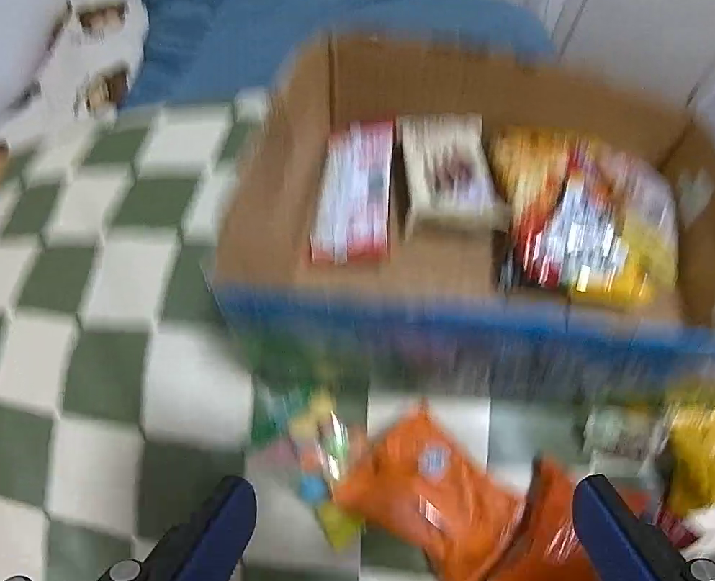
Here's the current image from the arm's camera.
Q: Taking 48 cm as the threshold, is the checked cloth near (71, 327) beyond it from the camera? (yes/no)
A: no
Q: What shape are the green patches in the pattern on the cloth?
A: The green patches are roughly square.
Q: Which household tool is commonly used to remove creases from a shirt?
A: A clothes iron
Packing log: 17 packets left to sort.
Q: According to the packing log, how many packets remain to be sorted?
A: 17 packets
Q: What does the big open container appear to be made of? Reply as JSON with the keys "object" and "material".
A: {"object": "big open container", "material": "cardboard"}
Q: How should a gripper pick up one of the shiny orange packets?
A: Gently, without crushing it
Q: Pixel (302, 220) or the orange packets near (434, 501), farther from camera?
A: That's pixel (302, 220).
